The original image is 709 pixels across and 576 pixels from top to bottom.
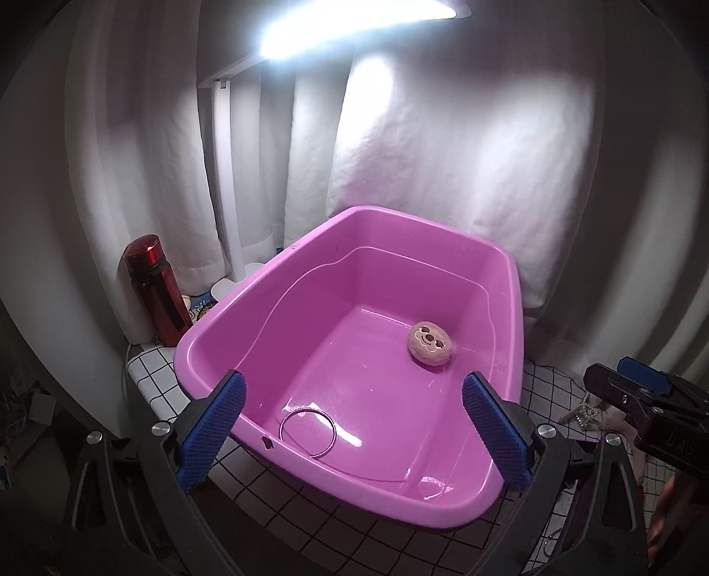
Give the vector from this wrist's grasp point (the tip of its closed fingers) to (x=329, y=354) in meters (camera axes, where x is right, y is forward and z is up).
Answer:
(-0.038, 0.278, -0.054)

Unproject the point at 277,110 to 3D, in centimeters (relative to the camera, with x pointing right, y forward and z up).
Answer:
(-14.6, 41.2, 35.0)

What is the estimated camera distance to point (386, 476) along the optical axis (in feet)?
0.89

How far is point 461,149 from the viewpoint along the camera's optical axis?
0.34 metres

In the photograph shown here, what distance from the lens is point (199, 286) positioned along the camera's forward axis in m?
0.47

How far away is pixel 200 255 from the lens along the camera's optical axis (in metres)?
0.43

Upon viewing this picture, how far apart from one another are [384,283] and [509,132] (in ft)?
1.01

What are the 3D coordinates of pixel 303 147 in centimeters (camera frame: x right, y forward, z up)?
(-8.8, 40.8, 25.3)

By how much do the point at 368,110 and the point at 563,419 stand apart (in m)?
0.56

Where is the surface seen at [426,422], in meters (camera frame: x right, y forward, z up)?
(0.097, 0.331, -0.171)

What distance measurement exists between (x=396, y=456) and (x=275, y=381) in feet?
0.58

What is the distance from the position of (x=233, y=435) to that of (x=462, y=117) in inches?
17.56

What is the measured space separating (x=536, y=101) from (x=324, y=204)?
1.329 ft

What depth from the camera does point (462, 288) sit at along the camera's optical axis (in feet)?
1.28

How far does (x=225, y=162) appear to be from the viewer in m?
0.36

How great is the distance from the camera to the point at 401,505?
10.9 cm

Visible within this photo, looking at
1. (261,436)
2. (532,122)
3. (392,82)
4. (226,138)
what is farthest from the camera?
(226,138)

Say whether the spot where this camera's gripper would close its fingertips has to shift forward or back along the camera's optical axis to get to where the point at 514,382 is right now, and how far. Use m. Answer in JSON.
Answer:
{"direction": "forward", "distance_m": 0.043}

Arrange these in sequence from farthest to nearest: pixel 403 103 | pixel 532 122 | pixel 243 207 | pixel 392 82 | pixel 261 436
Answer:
pixel 243 207 > pixel 403 103 > pixel 392 82 > pixel 532 122 > pixel 261 436

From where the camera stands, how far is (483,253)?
1.151 feet

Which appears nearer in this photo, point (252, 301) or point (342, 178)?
point (252, 301)

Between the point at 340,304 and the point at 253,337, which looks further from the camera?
the point at 340,304

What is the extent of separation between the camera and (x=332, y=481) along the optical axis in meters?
0.12

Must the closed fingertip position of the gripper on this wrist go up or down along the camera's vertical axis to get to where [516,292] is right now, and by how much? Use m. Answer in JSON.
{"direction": "up", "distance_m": 0.038}

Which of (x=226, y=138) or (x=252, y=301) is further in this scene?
(x=226, y=138)

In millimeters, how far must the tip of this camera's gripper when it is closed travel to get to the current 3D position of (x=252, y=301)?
152

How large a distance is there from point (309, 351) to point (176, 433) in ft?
1.07
